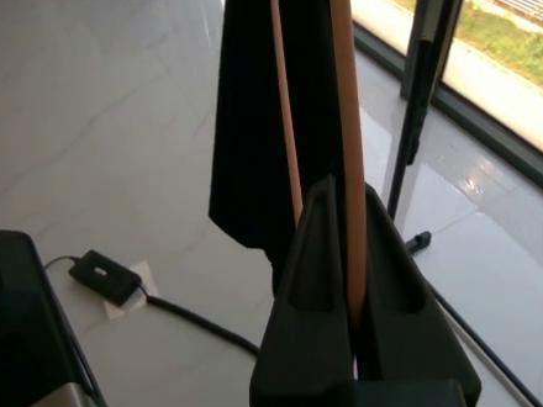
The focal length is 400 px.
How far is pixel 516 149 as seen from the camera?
1077mm

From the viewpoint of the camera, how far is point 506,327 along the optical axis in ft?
2.67

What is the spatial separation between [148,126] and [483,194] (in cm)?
112.5

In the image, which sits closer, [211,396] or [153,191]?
[211,396]

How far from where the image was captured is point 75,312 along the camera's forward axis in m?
1.11

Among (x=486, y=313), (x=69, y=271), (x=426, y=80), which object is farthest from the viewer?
(x=69, y=271)

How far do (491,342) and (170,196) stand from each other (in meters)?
0.95

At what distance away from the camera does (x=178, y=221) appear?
121.1 centimetres

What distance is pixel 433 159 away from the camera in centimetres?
112.9

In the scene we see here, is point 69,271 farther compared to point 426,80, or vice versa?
point 69,271

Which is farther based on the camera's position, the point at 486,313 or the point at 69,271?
the point at 69,271

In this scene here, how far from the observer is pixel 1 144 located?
1.54 metres

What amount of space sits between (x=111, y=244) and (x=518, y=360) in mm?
1069

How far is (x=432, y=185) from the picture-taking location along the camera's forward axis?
3.522 ft

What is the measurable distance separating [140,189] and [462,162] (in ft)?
3.22

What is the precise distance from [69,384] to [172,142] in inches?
44.35

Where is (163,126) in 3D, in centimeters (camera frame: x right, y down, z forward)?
(-38.1, -27.6, 146.4)

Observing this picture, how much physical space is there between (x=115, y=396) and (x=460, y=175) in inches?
41.08

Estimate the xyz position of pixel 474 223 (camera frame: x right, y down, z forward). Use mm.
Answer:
(515, 51, 979)

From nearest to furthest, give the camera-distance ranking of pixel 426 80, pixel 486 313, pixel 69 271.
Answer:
pixel 426 80 → pixel 486 313 → pixel 69 271

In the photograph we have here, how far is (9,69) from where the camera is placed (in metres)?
1.87

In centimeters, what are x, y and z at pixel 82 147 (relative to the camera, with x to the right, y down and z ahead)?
(-66.4, -19.9, 146.8)

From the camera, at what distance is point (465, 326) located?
83.6 cm
